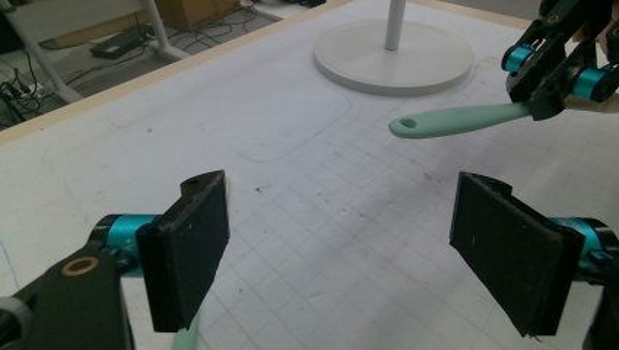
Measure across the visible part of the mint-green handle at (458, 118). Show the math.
Actual span ≈ 1.2 cm
Edges: (457, 109), (460, 132)
Span in pixels = √((460 - 457)² + (132 - 109)²) = 23 px
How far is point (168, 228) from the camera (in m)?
0.066
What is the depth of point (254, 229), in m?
0.242
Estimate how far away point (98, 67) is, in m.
1.806
